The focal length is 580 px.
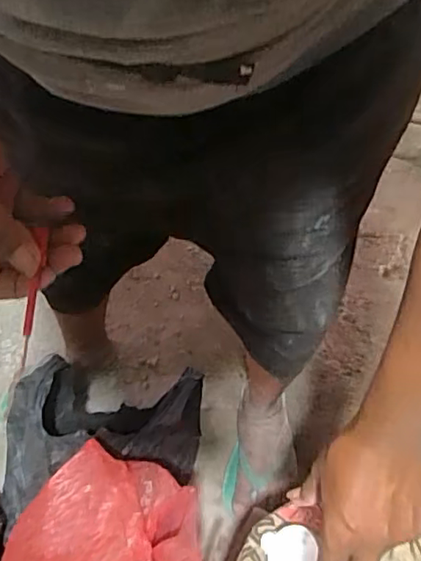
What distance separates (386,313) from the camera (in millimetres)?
1241

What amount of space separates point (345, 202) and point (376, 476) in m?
0.252

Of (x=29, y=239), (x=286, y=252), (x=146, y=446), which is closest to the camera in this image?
(x=29, y=239)

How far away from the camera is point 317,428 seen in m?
1.119

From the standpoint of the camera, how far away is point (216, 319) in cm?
117.1

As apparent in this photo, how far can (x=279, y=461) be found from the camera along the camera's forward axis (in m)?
1.010

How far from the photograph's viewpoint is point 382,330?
4.009ft

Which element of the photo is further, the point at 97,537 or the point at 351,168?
the point at 97,537

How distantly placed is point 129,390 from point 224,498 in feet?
0.870

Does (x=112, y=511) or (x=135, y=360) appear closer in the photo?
(x=112, y=511)

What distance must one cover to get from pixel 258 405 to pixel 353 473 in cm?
53.6

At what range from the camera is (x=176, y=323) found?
1194 mm

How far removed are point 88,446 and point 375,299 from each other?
74.9cm

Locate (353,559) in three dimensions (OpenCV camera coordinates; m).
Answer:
(0.114, 0.224, 0.465)

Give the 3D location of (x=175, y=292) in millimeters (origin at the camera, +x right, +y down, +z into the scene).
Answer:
(-78, 28, 1240)

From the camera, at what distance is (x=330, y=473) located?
1.554 ft

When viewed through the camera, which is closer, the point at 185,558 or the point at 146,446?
the point at 185,558

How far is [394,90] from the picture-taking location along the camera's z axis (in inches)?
19.35

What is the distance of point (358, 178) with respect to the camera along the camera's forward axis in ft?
1.804

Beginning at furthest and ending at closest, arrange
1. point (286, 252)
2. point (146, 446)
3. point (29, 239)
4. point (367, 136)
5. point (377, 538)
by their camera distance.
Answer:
point (146, 446) → point (286, 252) → point (367, 136) → point (377, 538) → point (29, 239)

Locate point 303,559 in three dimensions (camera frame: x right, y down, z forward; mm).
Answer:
(100, 305, 629)

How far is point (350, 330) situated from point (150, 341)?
1.342ft

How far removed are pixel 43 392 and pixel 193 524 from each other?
290mm
